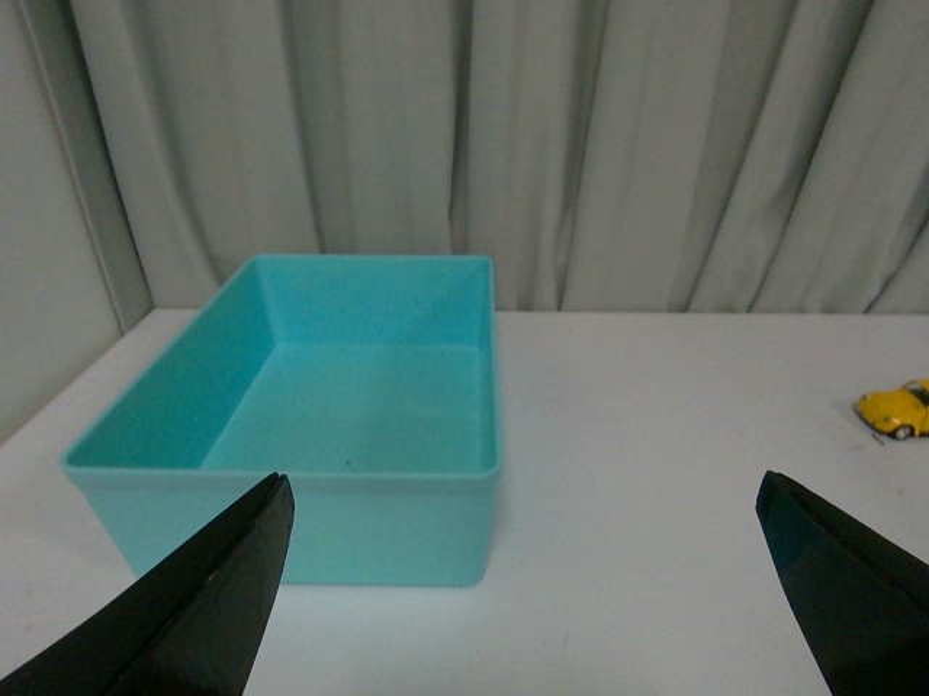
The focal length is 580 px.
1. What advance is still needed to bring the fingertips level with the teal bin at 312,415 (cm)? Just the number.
34.9
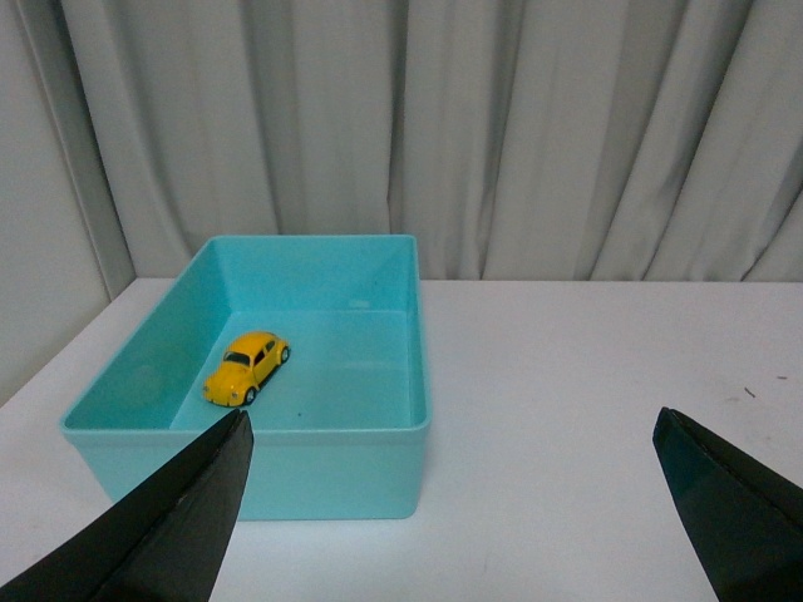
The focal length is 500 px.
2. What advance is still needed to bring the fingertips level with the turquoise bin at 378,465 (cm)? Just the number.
15.7
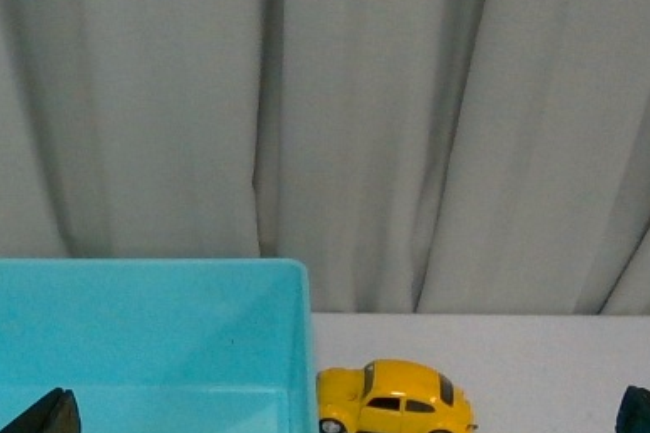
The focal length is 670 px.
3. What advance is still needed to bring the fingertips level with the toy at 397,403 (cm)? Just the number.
23.4
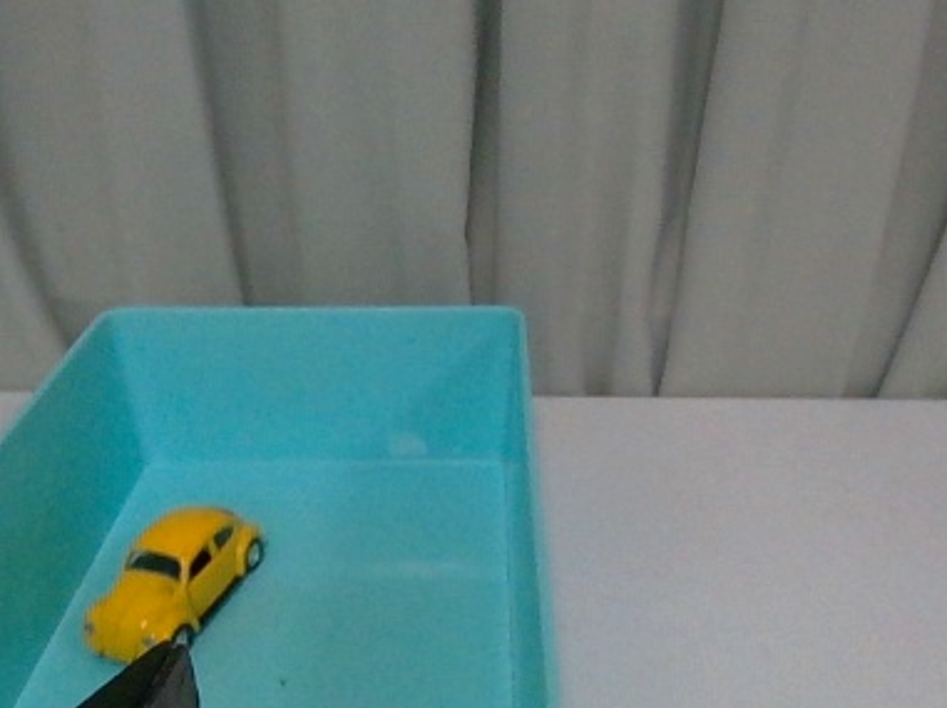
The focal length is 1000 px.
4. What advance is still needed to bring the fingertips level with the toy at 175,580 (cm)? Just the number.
27.5
